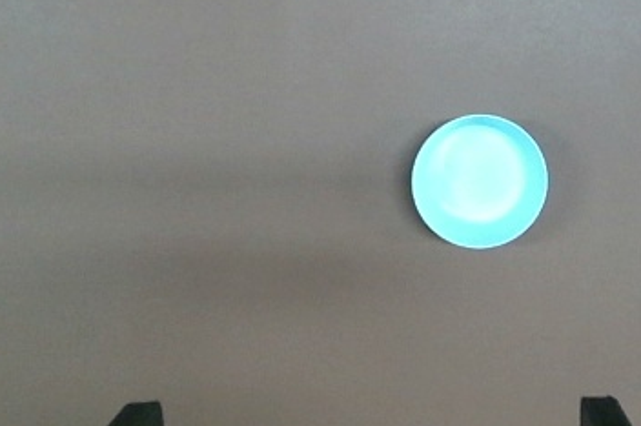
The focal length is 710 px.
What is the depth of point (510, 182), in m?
0.647
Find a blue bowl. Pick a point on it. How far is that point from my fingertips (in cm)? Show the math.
Where the fingertips would meet: at (373, 410), depth ≈ 16.4 cm
Blue bowl: at (478, 173), depth ≈ 64.9 cm
Ahead = object depth − fingertip depth = 64.9 − 16.4 = 48.5 cm
Right of the fingertips ≈ 6.4 cm
Down from the fingertips ≈ -4.1 cm
Distance = √(ahead² + right² + down²) = √(48.5² + 6.4² + (-4.1)²) = 49.1 cm
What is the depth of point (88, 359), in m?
0.697
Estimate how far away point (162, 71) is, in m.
0.656
